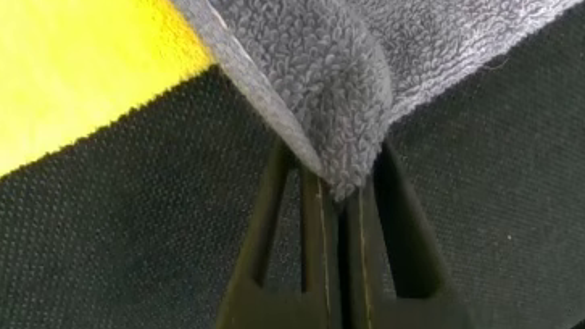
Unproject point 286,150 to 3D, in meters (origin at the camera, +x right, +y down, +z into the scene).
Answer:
(-0.002, -0.003, 0.120)

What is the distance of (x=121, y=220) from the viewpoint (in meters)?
0.12

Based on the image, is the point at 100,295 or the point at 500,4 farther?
the point at 500,4

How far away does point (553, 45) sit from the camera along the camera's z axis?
6.17 inches

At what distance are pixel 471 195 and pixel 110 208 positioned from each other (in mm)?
108

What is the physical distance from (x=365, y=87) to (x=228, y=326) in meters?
0.06

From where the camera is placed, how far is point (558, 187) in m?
0.18

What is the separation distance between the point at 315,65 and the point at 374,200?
0.03 metres

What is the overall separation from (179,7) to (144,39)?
1.0 centimetres

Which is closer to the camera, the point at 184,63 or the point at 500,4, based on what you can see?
the point at 184,63

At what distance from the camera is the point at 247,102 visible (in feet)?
0.41

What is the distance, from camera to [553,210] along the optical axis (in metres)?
0.18

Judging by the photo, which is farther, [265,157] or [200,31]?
[265,157]

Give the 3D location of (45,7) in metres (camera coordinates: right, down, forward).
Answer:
(-0.047, -0.030, 0.098)

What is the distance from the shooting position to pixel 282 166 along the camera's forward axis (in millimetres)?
117

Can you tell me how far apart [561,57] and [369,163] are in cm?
8.5

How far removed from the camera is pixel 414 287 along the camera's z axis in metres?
0.10

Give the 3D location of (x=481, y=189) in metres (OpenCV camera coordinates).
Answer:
(0.059, 0.008, 0.165)

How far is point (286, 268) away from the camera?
166mm

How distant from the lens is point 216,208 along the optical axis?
13.0cm

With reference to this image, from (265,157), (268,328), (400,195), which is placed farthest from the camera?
(265,157)

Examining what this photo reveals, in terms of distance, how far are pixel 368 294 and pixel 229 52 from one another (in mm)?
59

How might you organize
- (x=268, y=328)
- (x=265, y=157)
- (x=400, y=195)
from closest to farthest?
(x=268, y=328), (x=400, y=195), (x=265, y=157)
